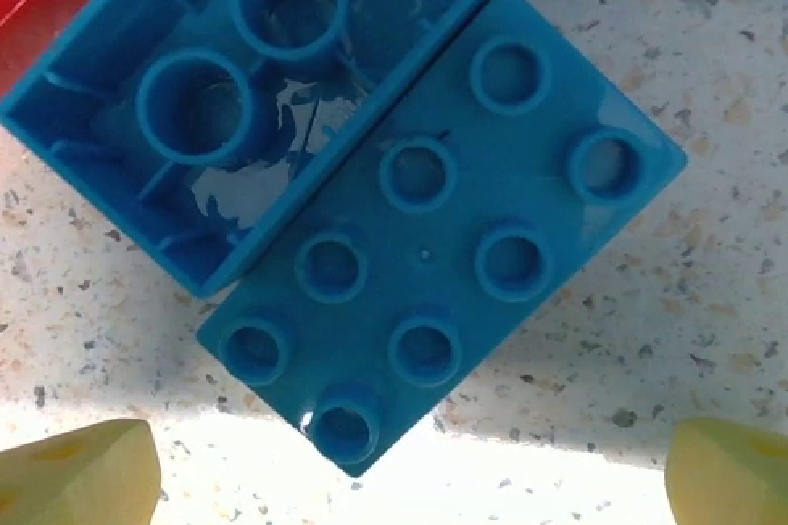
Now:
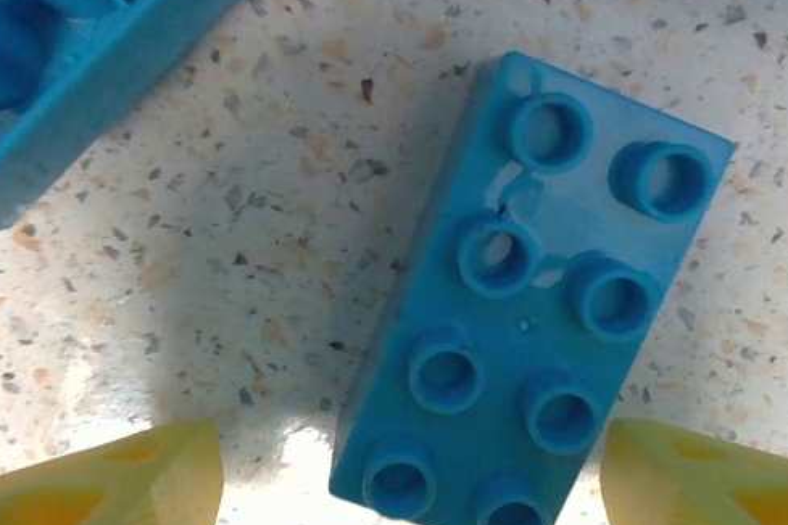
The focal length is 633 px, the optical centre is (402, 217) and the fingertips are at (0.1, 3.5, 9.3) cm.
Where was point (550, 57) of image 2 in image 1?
[752, 94]
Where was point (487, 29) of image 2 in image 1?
[687, 69]
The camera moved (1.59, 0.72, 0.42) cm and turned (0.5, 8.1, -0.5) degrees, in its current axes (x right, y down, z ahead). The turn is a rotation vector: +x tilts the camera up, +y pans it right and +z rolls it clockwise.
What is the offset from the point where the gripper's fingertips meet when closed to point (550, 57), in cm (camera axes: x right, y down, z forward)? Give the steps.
Match in image 1: (752, 94)
Lens distortion: small
Without the rotation = (752, 94) rotated by (-0.5, -8.1, 0.5) degrees = (643, 110)
Parallax in x = 643 - 550 = 93 px
Pixels from centre = 643 - 402 = 241 px
Depth = (focal length * move right - pixels from centre * move ahead) / parallax = (633 * 1.59 - 241 * 0.42) / 93 = (1006.47 - 101.22) / 93 = 905.25 / 93 = 9.7 cm
Right of the camera = (x - centre x) * depth / focal length = (550 - 402) * 9.7 / 633 = 2.3 cm
Down from the camera = (y - centre y) * depth / focal length = (57 - 217) * 9.7 / 633 = -2.5 cm
Offset = (right, down, depth) - fingertips = (2.3, -2.5, 9.7) - (0.1, 3.5, 9.3) = (2.2, -6.0, 0.4) cm
Between the fingers? no
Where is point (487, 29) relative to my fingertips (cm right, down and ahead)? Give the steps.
Match in image 1: (687, 69)
Lens distortion: small
Without the rotation = (687, 69) rotated by (-0.5, -8.1, 0.5) degrees = (586, 84)
Parallax in x = 586 - 487 = 99 px
Pixels from centre = 586 - 402 = 184 px
Depth = (focal length * move right - pixels from centre * move ahead) / parallax = (633 * 1.59 - 184 * 0.42) / 99 = (1006.47 - 77.28) / 99 = 929.19 / 99 = 9.4 cm
Right of the camera = (x - centre x) * depth / focal length = (487 - 402) * 9.4 / 633 = 1.3 cm
Down from the camera = (y - centre y) * depth / focal length = (29 - 217) * 9.4 / 633 = -2.8 cm
Offset = (right, down, depth) - fingertips = (1.3, -2.8, 9.4) - (0.1, 3.5, 9.3) = (1.2, -6.3, 0.1) cm
Between the fingers? no
